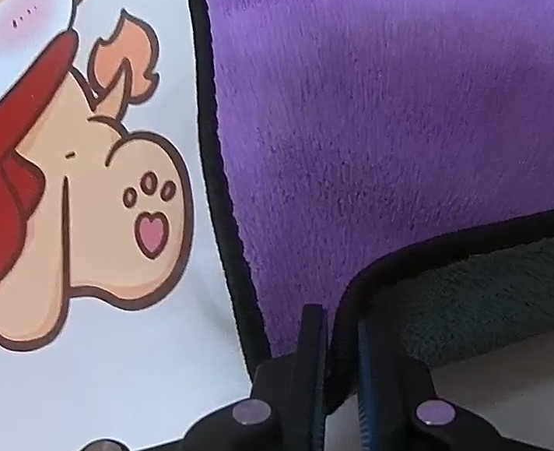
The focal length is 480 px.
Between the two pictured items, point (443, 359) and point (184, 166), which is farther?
point (184, 166)

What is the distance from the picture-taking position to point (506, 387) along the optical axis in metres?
0.147

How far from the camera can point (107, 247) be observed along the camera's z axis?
17.4cm

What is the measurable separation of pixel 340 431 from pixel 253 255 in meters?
0.067

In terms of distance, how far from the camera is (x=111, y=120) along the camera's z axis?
18.3 centimetres

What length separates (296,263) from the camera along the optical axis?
15.8 centimetres

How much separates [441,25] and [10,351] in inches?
8.61

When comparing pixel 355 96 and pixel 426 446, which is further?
pixel 355 96

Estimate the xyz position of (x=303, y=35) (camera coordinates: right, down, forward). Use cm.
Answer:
(0.9, -7.3, 17.4)

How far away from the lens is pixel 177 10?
0.620 feet

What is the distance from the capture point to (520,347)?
14.8 cm

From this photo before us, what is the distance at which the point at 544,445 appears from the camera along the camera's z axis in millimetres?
140

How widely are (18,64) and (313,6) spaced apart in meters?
0.141

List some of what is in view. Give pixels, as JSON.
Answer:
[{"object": "grey underside", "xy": [553, 280]}]

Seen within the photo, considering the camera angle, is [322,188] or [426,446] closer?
[426,446]

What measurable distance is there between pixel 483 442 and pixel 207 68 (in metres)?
0.159

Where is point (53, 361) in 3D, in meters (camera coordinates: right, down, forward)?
(-0.089, 0.053, 0.169)

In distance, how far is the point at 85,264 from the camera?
6.84 inches
